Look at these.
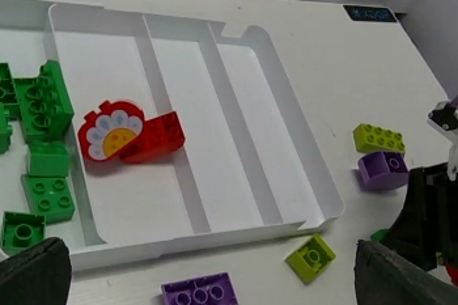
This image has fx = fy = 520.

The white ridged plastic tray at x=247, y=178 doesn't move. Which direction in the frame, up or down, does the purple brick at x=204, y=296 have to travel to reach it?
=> up
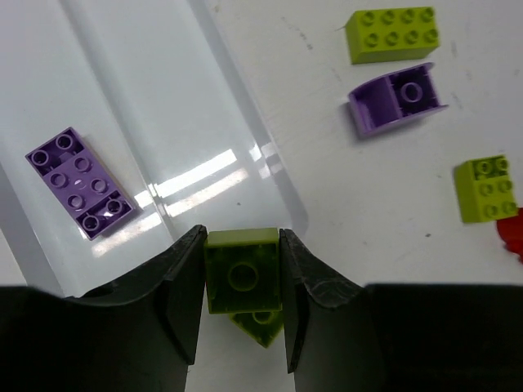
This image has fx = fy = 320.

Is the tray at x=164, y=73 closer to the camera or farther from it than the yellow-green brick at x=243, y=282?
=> farther
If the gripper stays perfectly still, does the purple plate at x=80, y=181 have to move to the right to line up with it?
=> yep
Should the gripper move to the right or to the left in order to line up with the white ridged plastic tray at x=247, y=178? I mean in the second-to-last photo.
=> right
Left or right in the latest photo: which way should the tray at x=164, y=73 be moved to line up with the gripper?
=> right
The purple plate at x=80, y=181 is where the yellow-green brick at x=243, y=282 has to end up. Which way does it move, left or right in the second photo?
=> left
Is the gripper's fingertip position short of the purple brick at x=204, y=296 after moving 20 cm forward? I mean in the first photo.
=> nope
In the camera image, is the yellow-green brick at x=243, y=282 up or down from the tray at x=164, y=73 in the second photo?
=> down
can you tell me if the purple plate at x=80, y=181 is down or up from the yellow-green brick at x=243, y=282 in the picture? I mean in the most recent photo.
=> up
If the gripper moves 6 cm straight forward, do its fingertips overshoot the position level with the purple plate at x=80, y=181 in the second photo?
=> yep
